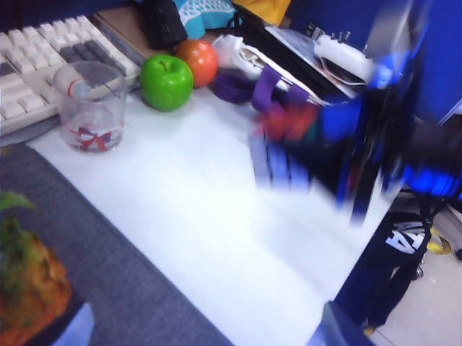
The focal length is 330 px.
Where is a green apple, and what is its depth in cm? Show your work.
Position in the image: (166, 77)
Edges: (166, 55), (166, 110)
Size in the image = 110 − 55 = 55 px
True size ≈ 8.1 cm
Depth = focal length × true size / size in the image = 330 × 8.1 / 55 = 48.6 cm
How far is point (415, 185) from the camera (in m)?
0.27
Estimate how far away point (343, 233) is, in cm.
46.8
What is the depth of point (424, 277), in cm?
144.1
